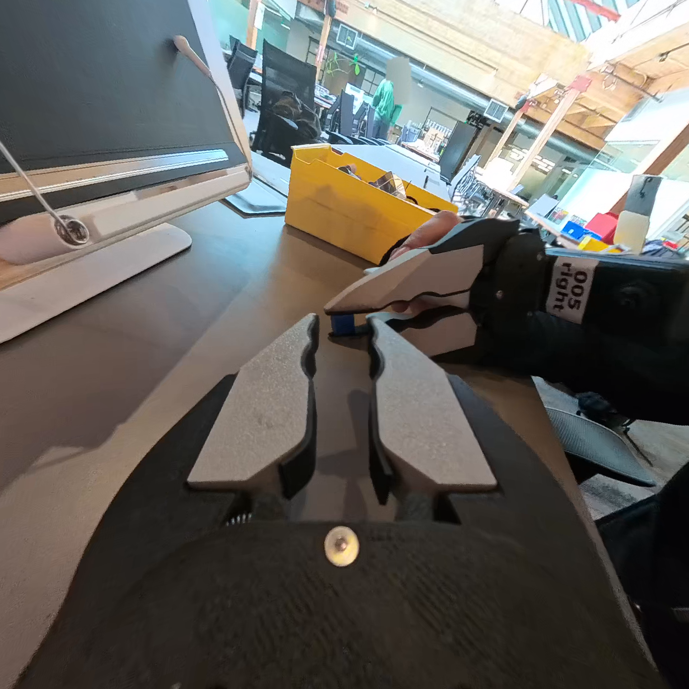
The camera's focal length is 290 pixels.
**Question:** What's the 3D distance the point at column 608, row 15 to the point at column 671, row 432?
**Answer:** About 5.849 meters

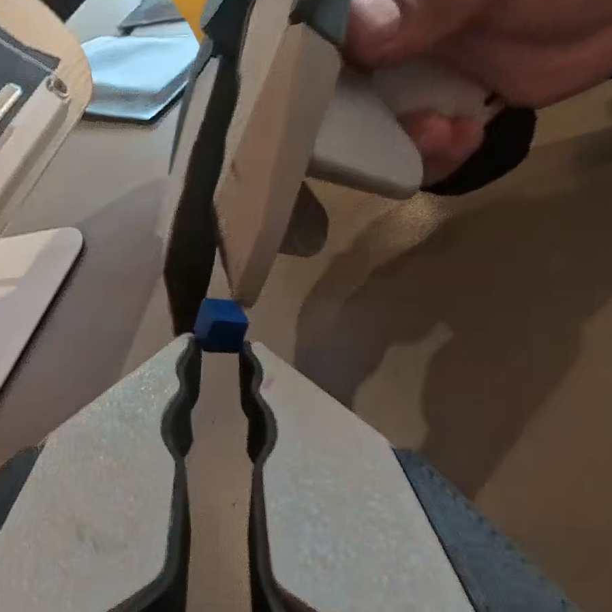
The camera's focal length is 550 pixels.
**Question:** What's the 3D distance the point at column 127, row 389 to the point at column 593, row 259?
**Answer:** About 0.190 meters

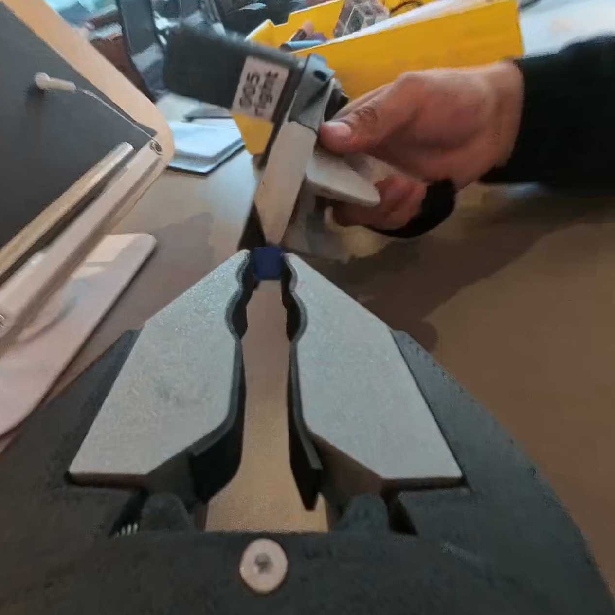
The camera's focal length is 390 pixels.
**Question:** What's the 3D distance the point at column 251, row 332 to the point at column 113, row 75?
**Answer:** About 0.268 meters

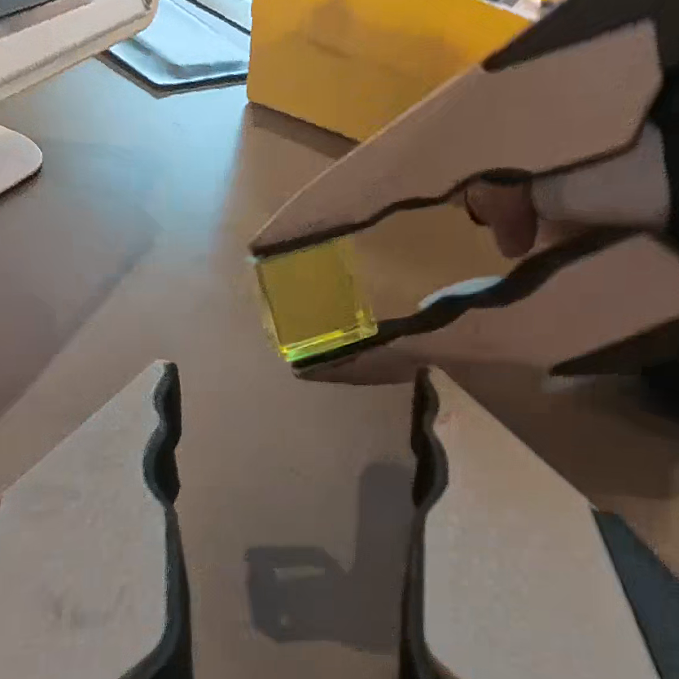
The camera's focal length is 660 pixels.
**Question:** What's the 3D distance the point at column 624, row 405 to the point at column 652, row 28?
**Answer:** About 0.202 meters

